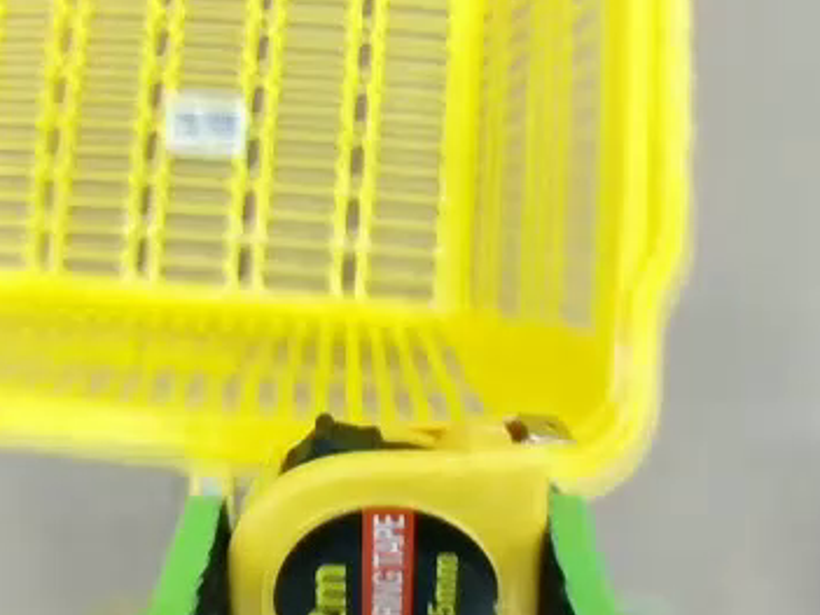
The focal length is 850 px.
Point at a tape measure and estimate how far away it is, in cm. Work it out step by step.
Position in the image: (379, 578)
Edge pixels: (228, 564), (536, 581)
Size in the image = sqrt((536 - 228)**2 + (581 - 564)**2) = 308 px
Actual size ~ 4.8 cm
Distance from the camera = focal length * actual size / size in the image = 850 * 4.8 / 308 = 13.2 cm
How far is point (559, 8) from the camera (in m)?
0.325
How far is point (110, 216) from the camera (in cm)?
42.8
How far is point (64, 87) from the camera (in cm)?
42.6
